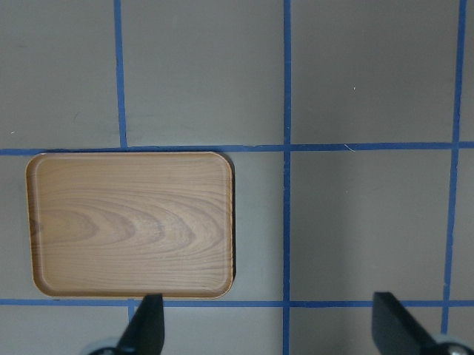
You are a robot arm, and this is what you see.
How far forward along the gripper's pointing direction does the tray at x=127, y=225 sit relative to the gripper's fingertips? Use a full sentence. The approach depth from the fingertips to the tray at x=127, y=225 is about 0.361 meters.
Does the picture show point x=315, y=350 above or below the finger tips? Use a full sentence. Point x=315, y=350 appears below the finger tips in the picture.
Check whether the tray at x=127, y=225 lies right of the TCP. no
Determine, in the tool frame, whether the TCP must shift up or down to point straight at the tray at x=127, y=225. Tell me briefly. Move the gripper down.
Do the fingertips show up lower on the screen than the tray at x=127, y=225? Yes.
